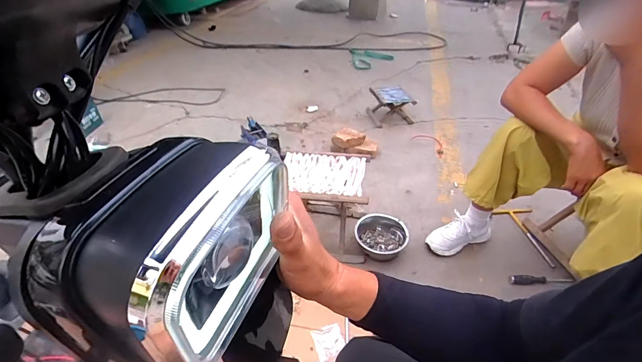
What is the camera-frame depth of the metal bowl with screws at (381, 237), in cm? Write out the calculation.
Opposite edges: (354, 237), (409, 237)
Physical size across the view ≈ 19.2 cm
Size in the image = 409 - 354 = 55 px
Focal length ≈ 340 px
Depth = focal length · physical size / size in the image = 340 · 19.2 / 55 = 118.7 cm
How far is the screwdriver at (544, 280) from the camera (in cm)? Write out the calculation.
Opposite edges: (508, 279), (573, 279)
Physical size across the view ≈ 21.0 cm
Size in the image = 573 - 508 = 65 px
Depth = focal length · physical size / size in the image = 340 · 21.0 / 65 = 109.8 cm
